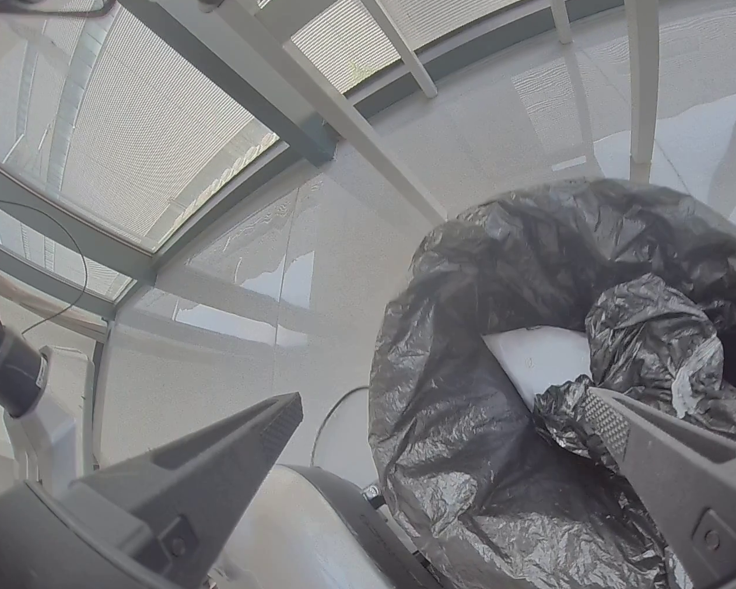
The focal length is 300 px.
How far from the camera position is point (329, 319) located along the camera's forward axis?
589 mm

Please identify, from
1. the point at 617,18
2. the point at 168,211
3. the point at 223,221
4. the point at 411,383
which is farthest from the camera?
the point at 168,211

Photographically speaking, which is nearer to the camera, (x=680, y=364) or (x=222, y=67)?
(x=680, y=364)

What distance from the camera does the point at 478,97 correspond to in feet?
1.671

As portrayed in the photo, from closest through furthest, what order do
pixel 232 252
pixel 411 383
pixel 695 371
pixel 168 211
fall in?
pixel 695 371 < pixel 411 383 < pixel 232 252 < pixel 168 211

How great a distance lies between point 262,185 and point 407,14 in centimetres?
70.5

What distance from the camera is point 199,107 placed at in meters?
0.806

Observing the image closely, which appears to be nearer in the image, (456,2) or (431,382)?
(431,382)

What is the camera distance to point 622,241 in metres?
0.114

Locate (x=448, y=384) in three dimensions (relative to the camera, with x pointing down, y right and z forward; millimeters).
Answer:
(59, 50, 189)

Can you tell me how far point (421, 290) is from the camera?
0.185m

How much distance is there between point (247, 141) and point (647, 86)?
3.493ft

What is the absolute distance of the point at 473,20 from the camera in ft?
1.647

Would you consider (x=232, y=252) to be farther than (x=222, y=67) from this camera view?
Yes

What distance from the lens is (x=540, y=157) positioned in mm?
390

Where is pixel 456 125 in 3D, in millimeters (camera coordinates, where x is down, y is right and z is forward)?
(-337, 168, 525)

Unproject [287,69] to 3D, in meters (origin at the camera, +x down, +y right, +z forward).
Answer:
(-0.210, -0.088, 0.245)

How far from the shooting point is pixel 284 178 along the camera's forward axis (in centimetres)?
91.4

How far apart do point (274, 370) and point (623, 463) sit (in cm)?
66.4

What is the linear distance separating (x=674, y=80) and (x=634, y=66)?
25.7 cm

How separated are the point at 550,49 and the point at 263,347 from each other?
921 millimetres

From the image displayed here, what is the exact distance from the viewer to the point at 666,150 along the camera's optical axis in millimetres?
257

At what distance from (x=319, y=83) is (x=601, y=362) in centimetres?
33.3
